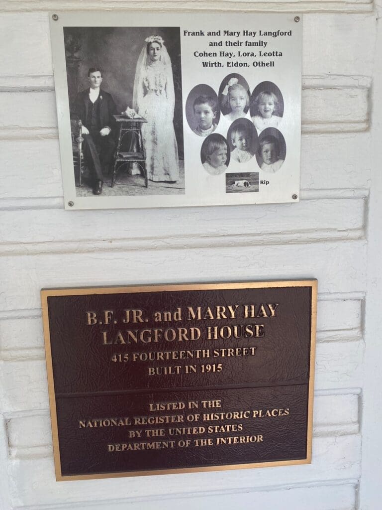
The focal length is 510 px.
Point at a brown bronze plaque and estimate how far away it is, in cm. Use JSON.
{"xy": [179, 378], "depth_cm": 83.0}
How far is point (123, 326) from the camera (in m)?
0.81
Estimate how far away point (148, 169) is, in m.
0.77
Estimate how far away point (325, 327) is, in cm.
84.2
